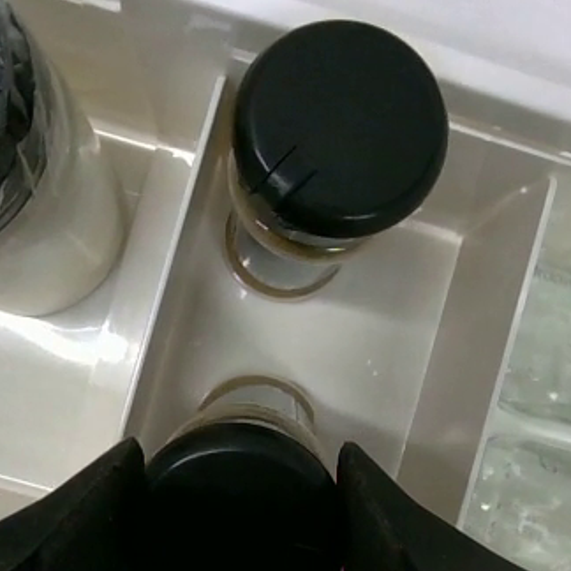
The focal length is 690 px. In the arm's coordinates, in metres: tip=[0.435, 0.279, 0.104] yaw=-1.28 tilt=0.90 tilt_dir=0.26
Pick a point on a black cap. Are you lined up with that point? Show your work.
Black cap: at (237, 540)
Going straight down, the gripper lands at: (238, 457)
Error right in the picture: about 0.000 m
Error up in the picture: about -0.011 m
Picture right, in the arm's axes = (cos(yaw), sin(yaw)) = (cos(-1.28), sin(-1.28)) = (0.287, -0.958)
Picture up, in the arm's axes = (-sin(yaw), cos(yaw)) = (0.958, 0.287)
Move = error right * picture right + error up * picture up = 0.000 * (0.287, -0.958) + (-0.011) * (0.958, 0.287) = (-0.011, -0.003) m
New position = tip + move = (0.435, 0.279) + (-0.011, -0.003) = (0.424, 0.276) m
Distance to move = sqrt((-0.011)^2 + (-0.003)^2) = 0.011 m
Lined up (within 0.02 m)? 0.011 < 0.02, so yes
